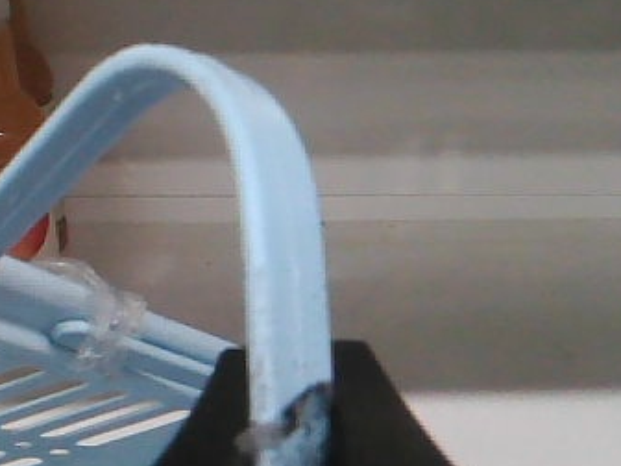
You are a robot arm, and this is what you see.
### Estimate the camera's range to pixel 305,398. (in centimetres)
9.4

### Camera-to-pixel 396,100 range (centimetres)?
63.0

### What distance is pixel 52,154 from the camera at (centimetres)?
13.5

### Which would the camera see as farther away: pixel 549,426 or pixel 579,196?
pixel 579,196

